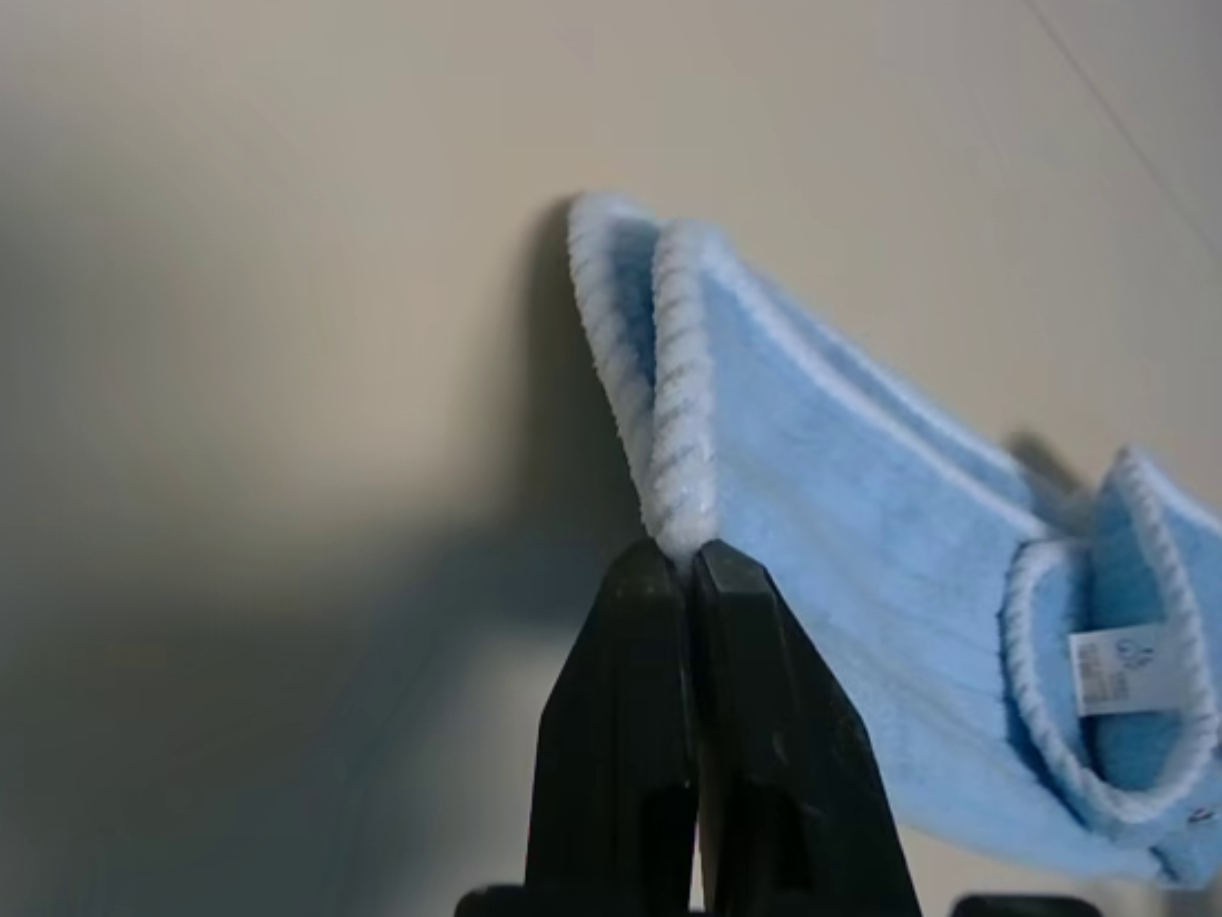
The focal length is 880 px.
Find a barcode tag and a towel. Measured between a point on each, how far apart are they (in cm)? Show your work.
Barcode tag: at (1125, 673), depth ≈ 21.5 cm
Towel: at (1027, 635), depth ≈ 20.4 cm
Difference across the image ≈ 3.2 cm
Depth difference = 21.5 - 20.4 = 1.1 cm
Total distance = sqrt(difference across the image^2 + depth difference^2) = sqrt(3.2^2 + 1.1^2) = 3.4 cm
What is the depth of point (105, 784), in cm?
11.6
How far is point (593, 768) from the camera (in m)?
0.08
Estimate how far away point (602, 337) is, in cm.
14.1
